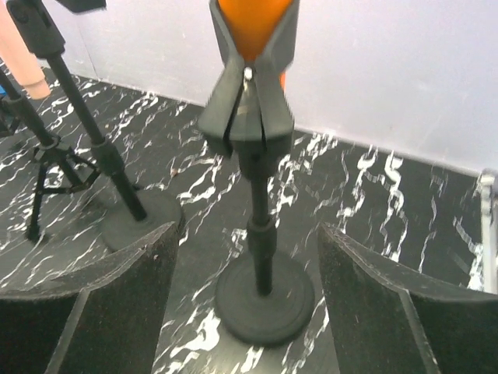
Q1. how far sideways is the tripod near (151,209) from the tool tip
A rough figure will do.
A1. Left by 13 centimetres

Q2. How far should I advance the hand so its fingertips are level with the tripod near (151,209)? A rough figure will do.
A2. 16 centimetres

